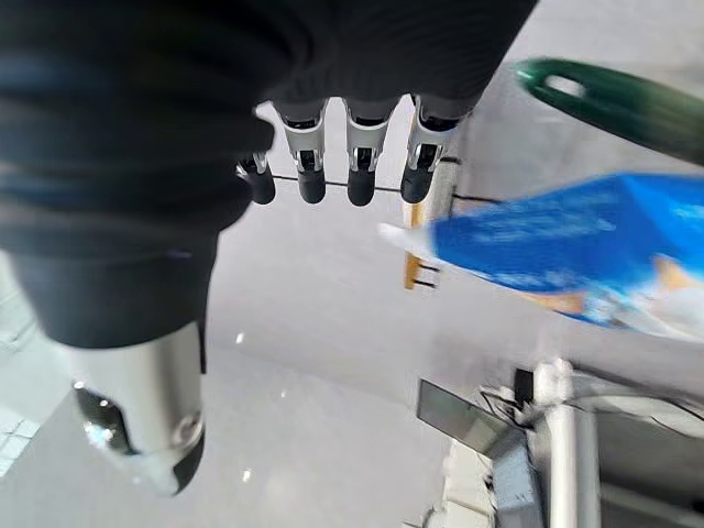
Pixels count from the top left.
Looking through the camera, the spot at pixel [96, 424] is about 0.09 meters away.
In the real scene, the spot at pixel [481, 54] and the spot at pixel [96, 424] are separated by 0.13 meters, point to point.
Relative to the camera, the spot at pixel [188, 381] sits at a depth of 0.10 meters.
The spot at pixel [177, 267] is at a depth of 0.07 meters.
